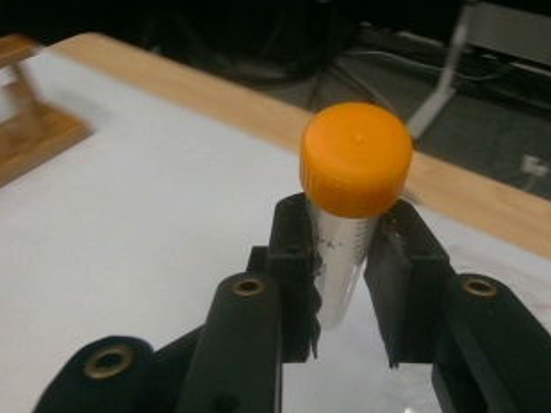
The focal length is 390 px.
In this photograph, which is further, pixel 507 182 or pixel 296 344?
pixel 507 182

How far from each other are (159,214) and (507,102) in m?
1.714

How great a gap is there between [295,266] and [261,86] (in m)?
1.670

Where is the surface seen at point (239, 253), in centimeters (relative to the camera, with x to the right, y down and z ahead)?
(-2.7, 3.6, 30.0)

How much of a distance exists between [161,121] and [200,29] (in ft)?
4.160

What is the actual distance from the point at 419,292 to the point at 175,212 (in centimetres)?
28.0

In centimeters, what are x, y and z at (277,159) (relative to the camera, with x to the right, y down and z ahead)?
(0.2, -4.6, 37.7)

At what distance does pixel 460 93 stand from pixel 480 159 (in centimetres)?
45.0

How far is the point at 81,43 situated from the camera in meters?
0.593

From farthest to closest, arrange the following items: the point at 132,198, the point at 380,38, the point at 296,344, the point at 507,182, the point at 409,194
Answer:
1. the point at 380,38
2. the point at 507,182
3. the point at 409,194
4. the point at 132,198
5. the point at 296,344

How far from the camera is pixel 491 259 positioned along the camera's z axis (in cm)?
29.1

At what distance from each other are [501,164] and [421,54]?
81.3 cm

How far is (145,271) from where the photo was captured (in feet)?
0.956

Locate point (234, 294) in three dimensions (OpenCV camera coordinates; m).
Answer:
(-0.007, 0.016, 0.069)

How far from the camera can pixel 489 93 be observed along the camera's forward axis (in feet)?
5.343

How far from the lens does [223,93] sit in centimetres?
49.9

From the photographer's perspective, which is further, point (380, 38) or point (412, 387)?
point (380, 38)

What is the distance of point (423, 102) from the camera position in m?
1.590

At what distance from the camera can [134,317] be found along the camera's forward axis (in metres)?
0.266

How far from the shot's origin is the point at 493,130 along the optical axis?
144.7 centimetres

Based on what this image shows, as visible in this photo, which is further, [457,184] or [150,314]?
[457,184]

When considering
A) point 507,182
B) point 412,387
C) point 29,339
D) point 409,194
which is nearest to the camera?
point 412,387

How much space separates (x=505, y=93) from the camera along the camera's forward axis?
1624mm
